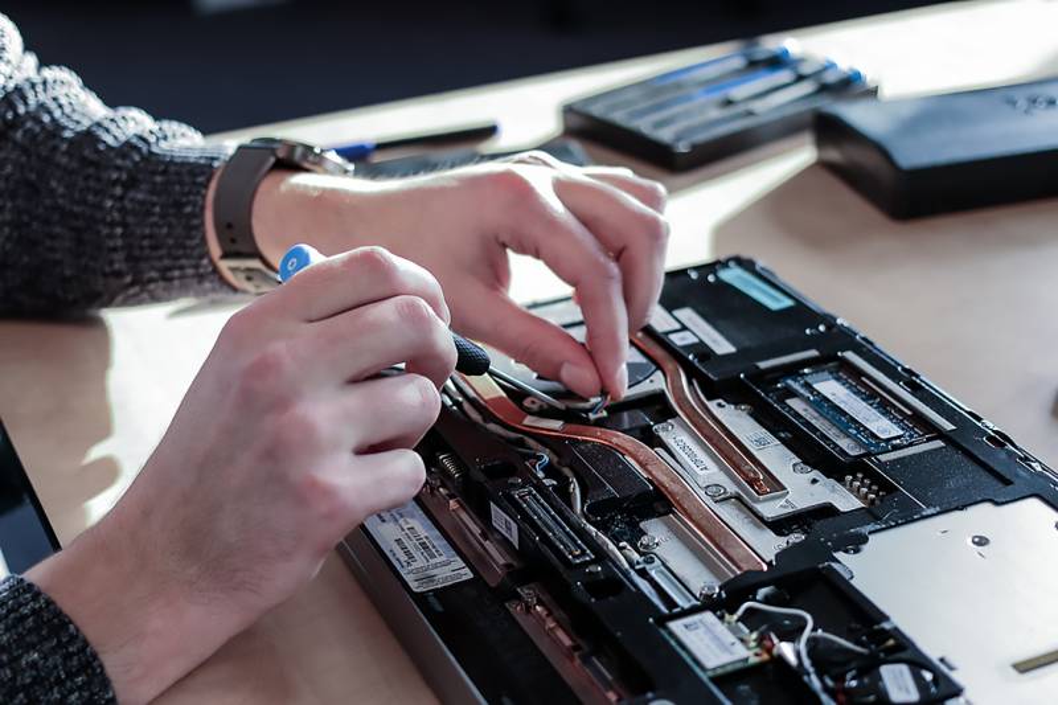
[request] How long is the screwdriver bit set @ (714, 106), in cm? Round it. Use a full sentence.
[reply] The longest side of the screwdriver bit set @ (714, 106) is approximately 16 cm.
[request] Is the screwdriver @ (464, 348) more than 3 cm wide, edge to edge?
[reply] No
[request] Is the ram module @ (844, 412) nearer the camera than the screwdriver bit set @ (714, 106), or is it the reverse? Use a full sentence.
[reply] The ram module @ (844, 412) and the screwdriver bit set @ (714, 106) differ in depth, and the closer of them is the ram module.
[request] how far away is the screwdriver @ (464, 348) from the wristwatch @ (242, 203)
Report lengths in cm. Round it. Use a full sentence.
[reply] The vector from the wristwatch @ (242, 203) to the screwdriver @ (464, 348) has a length of 20 cm.
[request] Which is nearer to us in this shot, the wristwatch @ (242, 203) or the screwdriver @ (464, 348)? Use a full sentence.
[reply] Of the screwdriver @ (464, 348) and the wristwatch @ (242, 203), the one nearer the lens is the screwdriver.
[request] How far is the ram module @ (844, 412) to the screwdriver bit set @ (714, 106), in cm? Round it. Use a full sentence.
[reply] From the ram module @ (844, 412) to the screwdriver bit set @ (714, 106) it is 34 cm.
